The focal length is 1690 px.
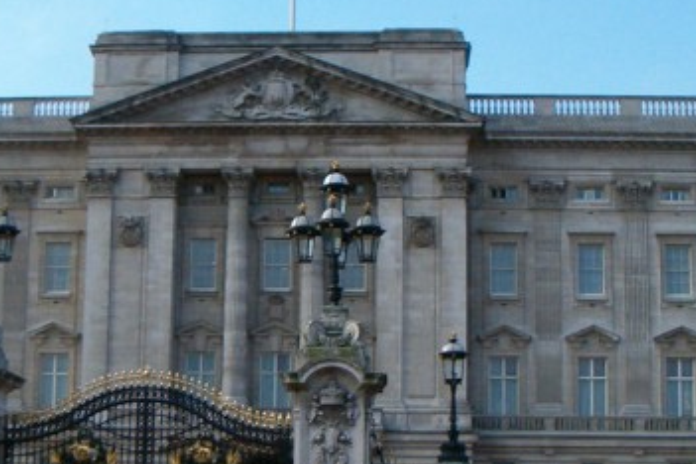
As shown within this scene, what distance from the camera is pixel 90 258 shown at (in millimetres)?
58395

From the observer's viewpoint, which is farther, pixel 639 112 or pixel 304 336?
pixel 639 112

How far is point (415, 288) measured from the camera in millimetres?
57778

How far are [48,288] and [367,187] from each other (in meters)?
12.0

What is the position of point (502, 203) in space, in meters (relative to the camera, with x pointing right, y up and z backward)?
(5.47, 1.02, -60.20)

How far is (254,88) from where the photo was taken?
58.7 meters

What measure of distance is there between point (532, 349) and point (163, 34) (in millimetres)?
17029

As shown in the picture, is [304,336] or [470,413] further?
[470,413]

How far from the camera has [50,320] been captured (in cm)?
5961

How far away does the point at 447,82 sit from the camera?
5902cm

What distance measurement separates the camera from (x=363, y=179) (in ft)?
193

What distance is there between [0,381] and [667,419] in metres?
33.4

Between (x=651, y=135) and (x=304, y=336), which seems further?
(x=651, y=135)

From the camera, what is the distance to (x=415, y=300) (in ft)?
189

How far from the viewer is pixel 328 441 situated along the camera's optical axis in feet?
95.4

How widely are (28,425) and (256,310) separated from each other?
94.8 feet

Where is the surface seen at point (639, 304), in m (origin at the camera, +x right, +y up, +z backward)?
(10.13, -2.52, -59.34)

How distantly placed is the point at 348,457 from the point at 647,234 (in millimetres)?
32842

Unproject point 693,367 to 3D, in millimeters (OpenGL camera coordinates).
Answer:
(11926, -4700, -59125)

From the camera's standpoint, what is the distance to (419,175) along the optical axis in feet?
192

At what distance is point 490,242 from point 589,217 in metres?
3.60
